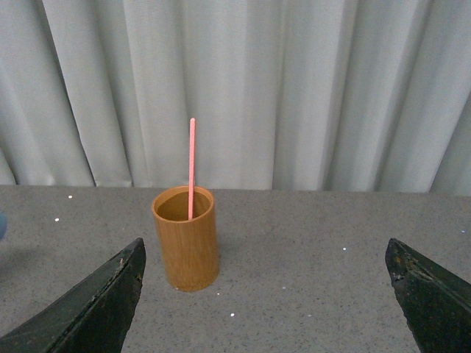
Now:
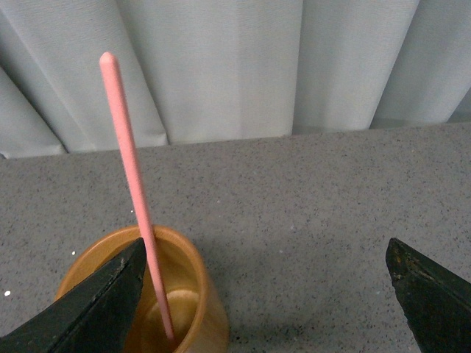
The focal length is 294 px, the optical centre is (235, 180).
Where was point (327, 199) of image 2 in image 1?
[286, 219]
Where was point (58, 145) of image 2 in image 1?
[130, 182]
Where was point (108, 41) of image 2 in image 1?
[179, 124]
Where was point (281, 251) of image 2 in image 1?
[255, 239]
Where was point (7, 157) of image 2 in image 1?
[97, 185]
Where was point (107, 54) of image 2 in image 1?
[193, 117]
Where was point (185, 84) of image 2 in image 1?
[211, 152]
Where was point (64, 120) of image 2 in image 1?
[139, 165]
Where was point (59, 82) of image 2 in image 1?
[149, 141]
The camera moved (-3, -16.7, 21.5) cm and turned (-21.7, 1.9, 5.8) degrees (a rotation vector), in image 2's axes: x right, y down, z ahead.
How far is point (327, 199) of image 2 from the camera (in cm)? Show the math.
Same point in image 1: (286, 219)
Lens distortion: small
Corrected for the turn = (286, 219) rotated by (21.7, -1.9, -5.8) degrees = (275, 101)
Shift in y = 101 - 199 = -98 px
Pixels from centre = 101 - 180 = -79 px
Depth = (focal length · move down - pixels from centre · move ahead) / shift = (294 · (-16.7) - (-79) · 21.5) / (-98) = (-4909.8 - (-1698.5)) / (-98) = -3211.3 / (-98) = 32.8 cm
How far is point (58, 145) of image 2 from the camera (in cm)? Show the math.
Same point in image 1: (130, 182)
Lens distortion: small
Corrected for the turn = (130, 182) rotated by (21.7, -1.9, -5.8) degrees = (106, 77)
Shift in y = 77 - 145 = -68 px
Pixels from centre = 77 - 180 = -103 px
Depth = (focal length · move down - pixels from centre · move ahead) / shift = (294 · (-16.7) - (-103) · 21.5) / (-68) = (-4909.8 - (-2214.5)) / (-68) = -2695.3 / (-68) = 39.6 cm
